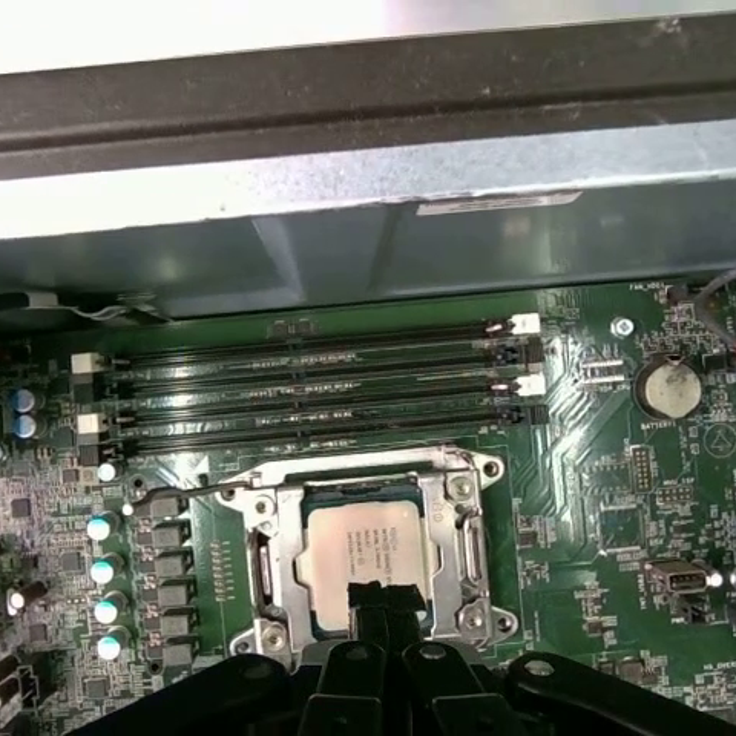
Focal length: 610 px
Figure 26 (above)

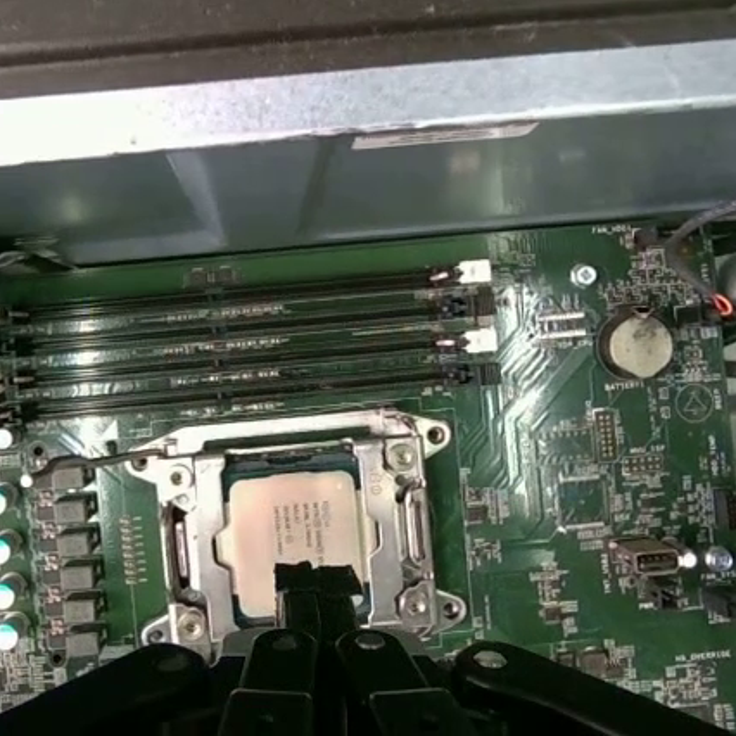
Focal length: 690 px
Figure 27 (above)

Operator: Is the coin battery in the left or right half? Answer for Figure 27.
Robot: right
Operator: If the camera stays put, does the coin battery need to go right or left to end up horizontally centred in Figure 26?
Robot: left
